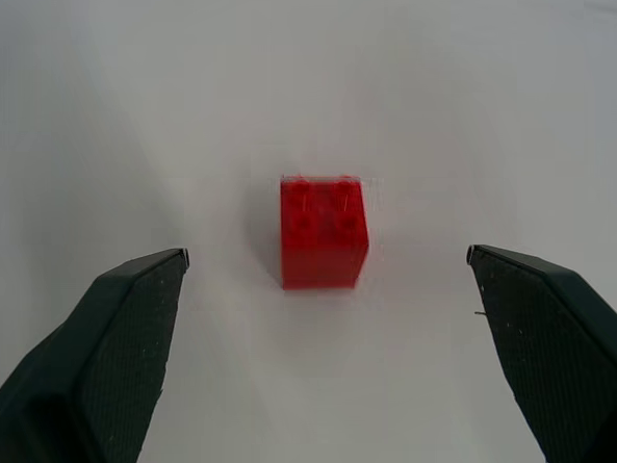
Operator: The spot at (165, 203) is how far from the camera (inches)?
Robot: 7.8
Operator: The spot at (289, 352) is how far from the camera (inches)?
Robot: 6.3
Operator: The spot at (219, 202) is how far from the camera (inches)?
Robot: 7.8
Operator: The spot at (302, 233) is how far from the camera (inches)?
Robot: 5.9
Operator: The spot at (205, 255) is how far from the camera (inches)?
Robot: 7.2
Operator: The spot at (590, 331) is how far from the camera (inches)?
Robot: 2.4
